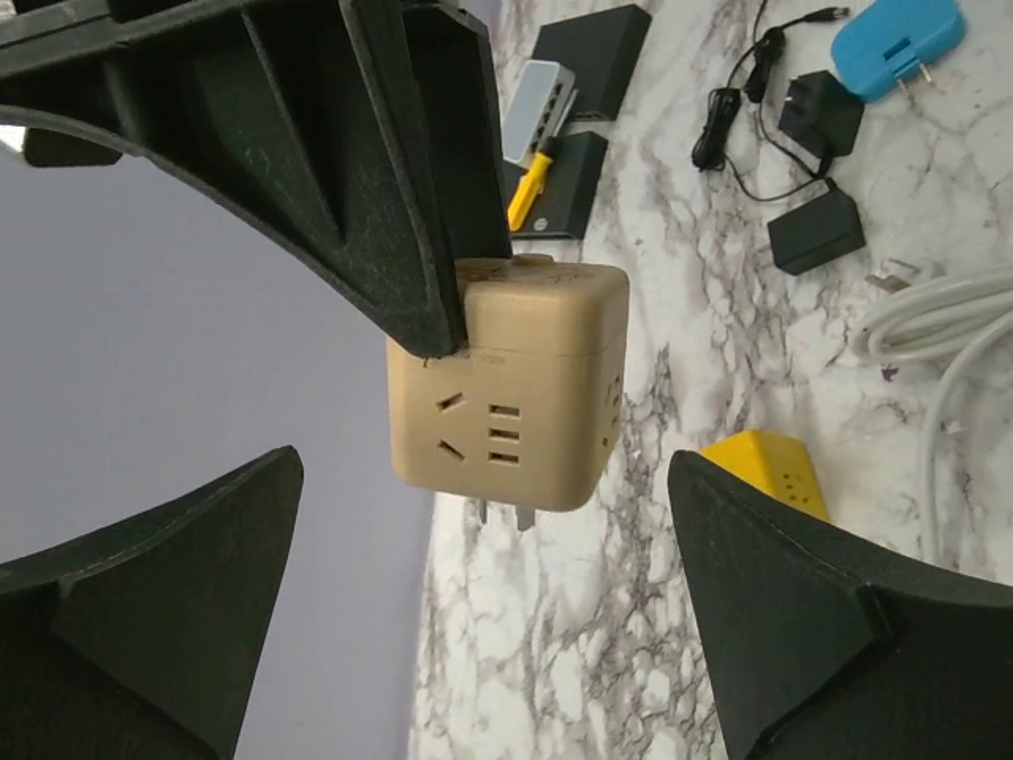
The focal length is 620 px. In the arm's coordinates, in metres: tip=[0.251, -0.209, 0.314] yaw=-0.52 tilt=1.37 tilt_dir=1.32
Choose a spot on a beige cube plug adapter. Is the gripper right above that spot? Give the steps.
Beige cube plug adapter: pixel (508, 420)
Where the gripper would land: (522, 472)
Gap right in the image ~ 0.004 m
Gap up in the image ~ 0.011 m
Image right, in the arm's axes = (cos(yaw), sin(yaw)) = (cos(-0.52), sin(-0.52)) = (0.868, -0.497)
Image up, in the arm's axes = (-sin(yaw), cos(yaw)) = (0.497, 0.868)
Move = gap right * image right + gap up * image up = 0.004 * (0.868, -0.497) + 0.011 * (0.497, 0.868) = (0.009, 0.008) m
Goal = tip + move = (0.251, -0.209) + (0.009, 0.008) = (0.260, -0.201) m
Length of the move = sqrt(0.009**2 + 0.008**2) = 0.012 m
Lined up (within 0.02 m)? 0.012 < 0.02, so yes
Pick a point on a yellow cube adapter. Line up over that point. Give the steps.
Yellow cube adapter: pixel (771, 463)
Where the gripper would land: (522, 472)
Gap right in the image ~ -0.068 m (measured parallel to the ground, though from here the point appears right of the landing spot)
Gap up in the image ~ 0.050 m
Image right, in the arm's axes = (cos(yaw), sin(yaw)) = (cos(-0.52), sin(-0.52)) = (0.868, -0.497)
Image up, in the arm's axes = (-sin(yaw), cos(yaw)) = (0.497, 0.868)
Move = gap right * image right + gap up * image up = -0.068 * (0.868, -0.497) + 0.050 * (0.497, 0.868) = (-0.034, 0.077) m
Goal = tip + move = (0.251, -0.209) + (-0.034, 0.077) = (0.217, -0.132) m
Length of the move = sqrt((-0.034)**2 + 0.077**2) = 0.084 m
Already lined up (within 0.02 m)? 0.084 >= 0.02, so no
